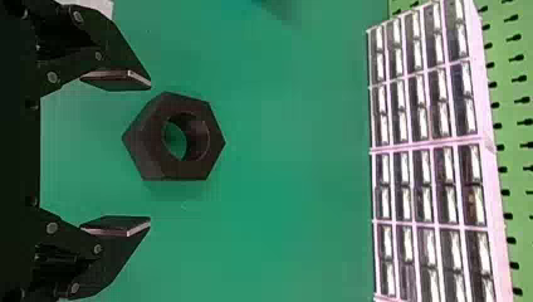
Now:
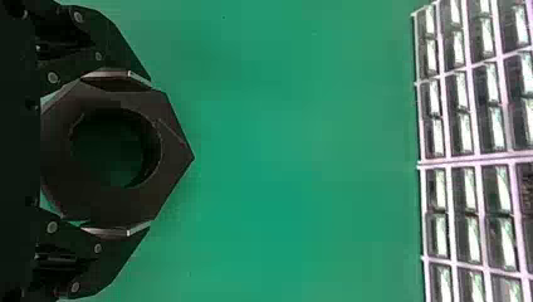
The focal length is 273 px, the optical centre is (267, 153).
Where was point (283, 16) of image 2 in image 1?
[271, 41]
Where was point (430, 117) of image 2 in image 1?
[379, 114]
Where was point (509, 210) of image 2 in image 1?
[429, 182]
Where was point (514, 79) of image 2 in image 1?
[434, 88]
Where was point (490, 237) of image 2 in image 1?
[417, 201]
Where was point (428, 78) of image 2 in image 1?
[377, 84]
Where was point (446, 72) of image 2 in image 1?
[391, 79]
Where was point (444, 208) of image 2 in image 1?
[387, 182]
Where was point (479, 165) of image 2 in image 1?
[411, 150]
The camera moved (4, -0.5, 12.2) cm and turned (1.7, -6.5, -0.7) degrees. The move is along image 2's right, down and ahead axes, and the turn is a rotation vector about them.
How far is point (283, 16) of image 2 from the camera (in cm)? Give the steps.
Match in image 1: (271, 41)
Lens distortion: small
Corrected for the turn = (271, 41) rotated by (-1.7, 6.5, 0.7) degrees = (303, 50)
Disparity in y = 50 - 16 = 34 px
Pixels from centre = 50 - 153 = -103 px
Depth = (focal length · move down - pixels from centre · move ahead) / disparity = (273 · (-0.5) - (-103) · 12.2) / 34 = (-136.5 - (-1256.6)) / 34 = 1120.1 / 34 = 32.9 cm
